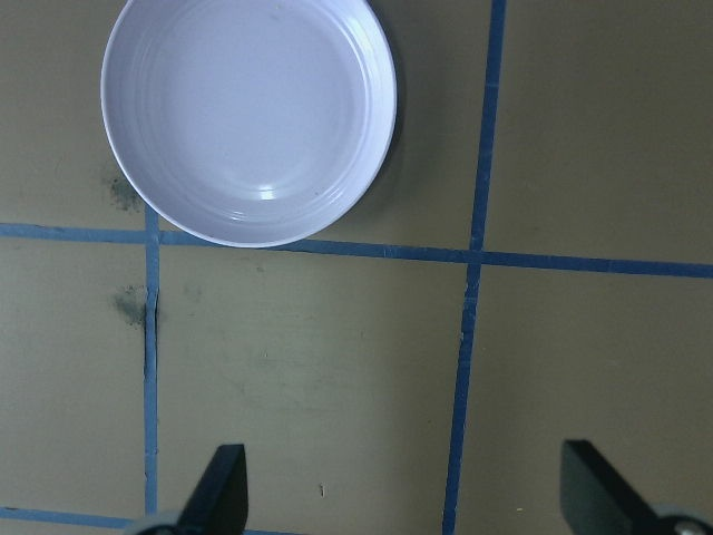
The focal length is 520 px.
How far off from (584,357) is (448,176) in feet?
0.557

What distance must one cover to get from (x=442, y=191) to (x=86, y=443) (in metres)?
0.346

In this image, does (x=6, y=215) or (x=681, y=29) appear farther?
(x=6, y=215)

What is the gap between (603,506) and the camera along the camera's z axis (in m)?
0.119

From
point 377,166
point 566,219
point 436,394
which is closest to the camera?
point 377,166

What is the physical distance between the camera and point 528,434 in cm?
39.8

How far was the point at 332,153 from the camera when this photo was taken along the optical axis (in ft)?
1.208

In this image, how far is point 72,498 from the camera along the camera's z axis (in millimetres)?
423

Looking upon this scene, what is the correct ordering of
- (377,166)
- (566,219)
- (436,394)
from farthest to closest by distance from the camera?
(436,394), (566,219), (377,166)

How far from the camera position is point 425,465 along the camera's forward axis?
40.5cm

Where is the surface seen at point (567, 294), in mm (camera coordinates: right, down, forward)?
(151, 22, 380)

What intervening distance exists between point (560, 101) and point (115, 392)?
40.0 centimetres

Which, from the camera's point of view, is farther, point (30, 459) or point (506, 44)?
point (30, 459)

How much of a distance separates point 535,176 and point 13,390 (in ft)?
1.434

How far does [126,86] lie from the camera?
35.4 centimetres

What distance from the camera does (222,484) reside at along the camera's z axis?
0.399 ft

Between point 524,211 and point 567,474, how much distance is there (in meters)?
0.258

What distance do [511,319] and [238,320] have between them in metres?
0.206

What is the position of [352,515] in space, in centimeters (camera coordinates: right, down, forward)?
(-0.8, 20.2, 41.4)

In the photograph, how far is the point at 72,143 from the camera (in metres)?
0.379

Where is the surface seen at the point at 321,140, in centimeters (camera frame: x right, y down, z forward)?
(-3.0, -8.8, 36.8)

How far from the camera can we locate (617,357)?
0.386 metres
